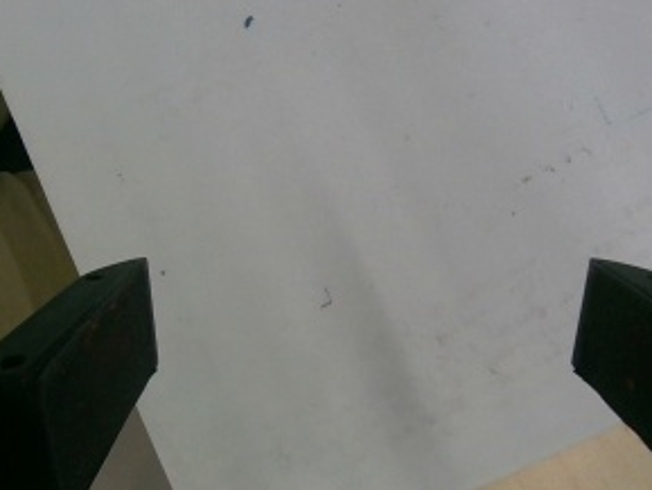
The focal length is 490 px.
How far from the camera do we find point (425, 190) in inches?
8.89

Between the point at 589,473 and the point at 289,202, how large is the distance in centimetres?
18.2

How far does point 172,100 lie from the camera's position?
23.2 cm

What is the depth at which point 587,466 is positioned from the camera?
0.22m

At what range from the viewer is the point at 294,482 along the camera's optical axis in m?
0.22

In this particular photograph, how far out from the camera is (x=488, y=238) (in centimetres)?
22.4

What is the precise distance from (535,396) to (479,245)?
0.237ft

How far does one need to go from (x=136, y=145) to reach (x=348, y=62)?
10.7cm

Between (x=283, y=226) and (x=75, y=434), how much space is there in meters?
0.17

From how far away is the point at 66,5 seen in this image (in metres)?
0.24

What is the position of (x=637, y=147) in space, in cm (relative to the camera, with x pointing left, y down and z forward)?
(-14.0, -4.4, 22.3)

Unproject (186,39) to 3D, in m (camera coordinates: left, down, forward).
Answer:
(0.067, -0.098, 0.233)

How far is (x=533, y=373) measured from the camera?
0.22 meters

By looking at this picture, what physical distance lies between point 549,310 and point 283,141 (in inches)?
5.66

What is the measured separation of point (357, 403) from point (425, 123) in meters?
0.13

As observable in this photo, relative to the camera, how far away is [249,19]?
233 mm

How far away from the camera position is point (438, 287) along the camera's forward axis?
0.734 ft

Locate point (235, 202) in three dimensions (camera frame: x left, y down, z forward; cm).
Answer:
(4.2, -2.0, 22.9)
